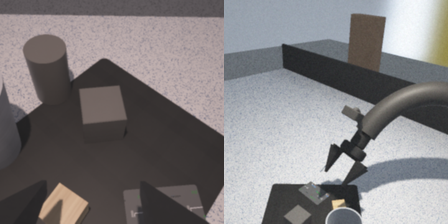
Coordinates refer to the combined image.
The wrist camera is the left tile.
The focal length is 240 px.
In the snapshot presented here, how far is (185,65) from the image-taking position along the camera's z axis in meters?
0.391

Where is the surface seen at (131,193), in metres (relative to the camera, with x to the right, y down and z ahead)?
(0.022, 0.092, 0.270)

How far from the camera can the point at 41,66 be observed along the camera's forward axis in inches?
10.50

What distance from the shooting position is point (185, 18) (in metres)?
0.462

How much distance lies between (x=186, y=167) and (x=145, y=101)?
0.349 ft

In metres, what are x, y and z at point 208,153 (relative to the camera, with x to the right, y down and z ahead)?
(0.122, 0.053, 0.305)

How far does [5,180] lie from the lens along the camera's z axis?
10.61 inches

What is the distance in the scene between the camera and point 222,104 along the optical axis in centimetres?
35.2

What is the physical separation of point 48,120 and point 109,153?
0.093 meters

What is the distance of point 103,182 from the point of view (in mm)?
276

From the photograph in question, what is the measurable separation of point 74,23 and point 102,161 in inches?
10.48

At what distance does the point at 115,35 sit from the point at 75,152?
22.8cm

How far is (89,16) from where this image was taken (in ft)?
1.465

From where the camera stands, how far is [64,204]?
227 mm

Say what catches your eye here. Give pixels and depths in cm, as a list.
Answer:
- card (175, 192): 27.4 cm
- cylinder (48, 67): 27.1 cm
- cube (102, 114): 26.9 cm
- block (63, 207): 22.5 cm
